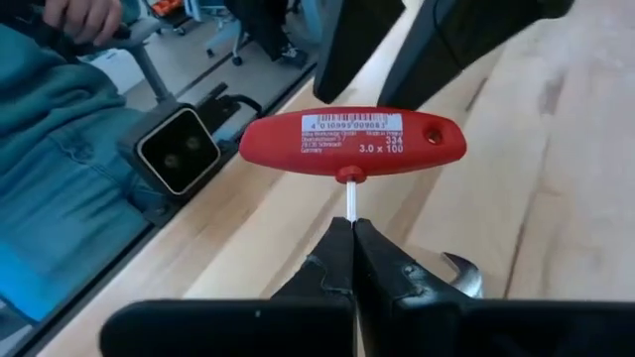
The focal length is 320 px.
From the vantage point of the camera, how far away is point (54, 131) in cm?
47.6

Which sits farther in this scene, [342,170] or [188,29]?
[188,29]

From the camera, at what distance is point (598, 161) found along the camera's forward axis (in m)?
0.159

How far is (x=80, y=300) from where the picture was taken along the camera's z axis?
17.8 centimetres

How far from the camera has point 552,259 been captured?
0.133 m

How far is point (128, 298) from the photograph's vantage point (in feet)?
0.561

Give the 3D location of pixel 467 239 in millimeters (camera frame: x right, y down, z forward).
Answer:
(68, 27, 148)

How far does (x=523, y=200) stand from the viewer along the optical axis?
0.155 m

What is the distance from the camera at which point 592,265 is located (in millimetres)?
128

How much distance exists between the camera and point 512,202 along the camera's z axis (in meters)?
0.156

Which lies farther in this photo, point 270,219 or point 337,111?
point 270,219

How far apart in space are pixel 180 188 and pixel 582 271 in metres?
0.210

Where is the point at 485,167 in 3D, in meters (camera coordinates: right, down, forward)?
(0.089, -0.007, 0.174)

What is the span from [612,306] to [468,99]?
0.669ft

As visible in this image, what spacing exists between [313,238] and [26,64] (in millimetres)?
518

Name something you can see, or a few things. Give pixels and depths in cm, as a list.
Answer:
- T-key (352, 143): 10.7 cm

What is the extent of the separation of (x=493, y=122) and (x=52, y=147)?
574 mm

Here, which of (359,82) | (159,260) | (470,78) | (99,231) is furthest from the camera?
(99,231)
